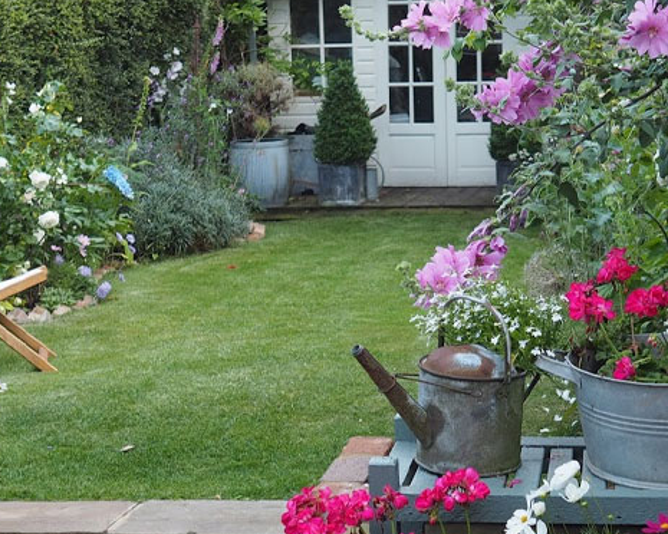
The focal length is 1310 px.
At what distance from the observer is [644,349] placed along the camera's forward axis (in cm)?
230

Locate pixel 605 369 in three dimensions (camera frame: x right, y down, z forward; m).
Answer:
(0.48, 0.18, 2.29)

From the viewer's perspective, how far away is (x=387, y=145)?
41.2 ft

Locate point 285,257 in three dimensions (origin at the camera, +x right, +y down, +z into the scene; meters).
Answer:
(-0.30, -0.06, 8.25)

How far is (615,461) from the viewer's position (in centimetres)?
222

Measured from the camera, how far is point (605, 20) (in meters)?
2.50

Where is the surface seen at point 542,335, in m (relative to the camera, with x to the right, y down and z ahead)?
(0.47, 0.15, 2.91)

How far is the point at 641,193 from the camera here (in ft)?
12.7

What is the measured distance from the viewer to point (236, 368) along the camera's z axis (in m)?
5.12

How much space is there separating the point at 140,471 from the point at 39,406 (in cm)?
100

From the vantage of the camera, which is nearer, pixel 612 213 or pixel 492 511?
pixel 492 511

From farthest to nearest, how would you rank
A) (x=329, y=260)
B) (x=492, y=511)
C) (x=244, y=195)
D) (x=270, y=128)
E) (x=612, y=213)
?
(x=270, y=128) → (x=244, y=195) → (x=329, y=260) → (x=612, y=213) → (x=492, y=511)

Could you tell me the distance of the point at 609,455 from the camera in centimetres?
223

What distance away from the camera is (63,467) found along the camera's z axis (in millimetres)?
3868

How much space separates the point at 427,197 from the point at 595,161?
29.0 feet

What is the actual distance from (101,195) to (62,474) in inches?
161

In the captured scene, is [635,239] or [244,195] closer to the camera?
[635,239]

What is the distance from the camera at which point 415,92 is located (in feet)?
40.8

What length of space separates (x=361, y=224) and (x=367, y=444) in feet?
21.3

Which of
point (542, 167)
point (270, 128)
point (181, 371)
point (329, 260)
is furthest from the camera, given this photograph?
point (270, 128)

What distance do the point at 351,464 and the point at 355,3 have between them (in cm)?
971

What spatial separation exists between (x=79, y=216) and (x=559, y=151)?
4.76 meters

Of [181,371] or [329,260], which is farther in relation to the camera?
[329,260]
